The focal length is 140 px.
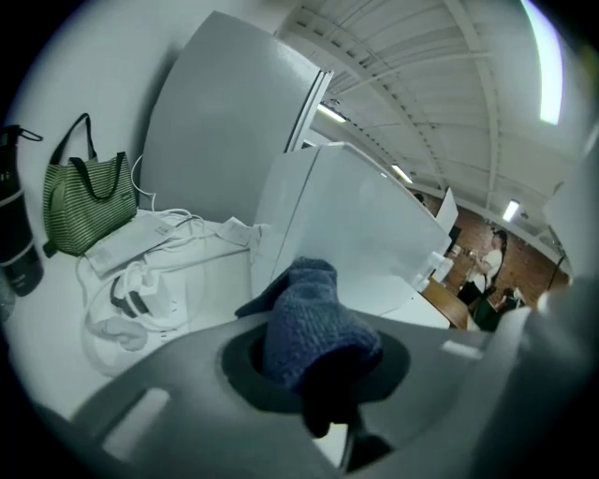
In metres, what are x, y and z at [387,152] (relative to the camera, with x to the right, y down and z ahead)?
(2.469, -2.576, 3.517)

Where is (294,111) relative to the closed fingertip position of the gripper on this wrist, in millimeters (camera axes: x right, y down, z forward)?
(-49, -528, 311)

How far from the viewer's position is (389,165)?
3942mm

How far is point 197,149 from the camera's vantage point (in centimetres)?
33.2

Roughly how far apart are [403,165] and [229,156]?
5.124 meters

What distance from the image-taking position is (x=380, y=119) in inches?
84.36

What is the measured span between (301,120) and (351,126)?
140.18 inches

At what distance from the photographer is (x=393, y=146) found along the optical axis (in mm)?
2951

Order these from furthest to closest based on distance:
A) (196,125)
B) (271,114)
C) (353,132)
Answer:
1. (353,132)
2. (271,114)
3. (196,125)

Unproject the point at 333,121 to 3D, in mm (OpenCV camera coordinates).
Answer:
(710, -2926, 2881)

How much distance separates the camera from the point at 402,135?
226.3cm

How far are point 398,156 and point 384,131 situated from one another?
1244mm

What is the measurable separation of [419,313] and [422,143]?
3.468 m

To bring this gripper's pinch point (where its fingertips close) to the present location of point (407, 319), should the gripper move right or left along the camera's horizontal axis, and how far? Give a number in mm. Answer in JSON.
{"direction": "right", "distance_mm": 299}

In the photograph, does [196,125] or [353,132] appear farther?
[353,132]

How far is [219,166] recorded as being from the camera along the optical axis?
39.9cm

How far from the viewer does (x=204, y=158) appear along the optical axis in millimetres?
360

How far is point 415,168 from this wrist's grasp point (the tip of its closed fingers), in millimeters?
5219

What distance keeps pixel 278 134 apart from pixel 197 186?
339 millimetres

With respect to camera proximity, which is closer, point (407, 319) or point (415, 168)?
point (407, 319)

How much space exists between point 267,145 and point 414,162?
14.946 feet

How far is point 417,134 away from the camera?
1909mm

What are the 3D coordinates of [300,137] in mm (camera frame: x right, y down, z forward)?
(-17, -400, 492)

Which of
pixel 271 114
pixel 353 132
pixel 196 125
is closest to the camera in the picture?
pixel 196 125

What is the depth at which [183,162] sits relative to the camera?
32.9 centimetres
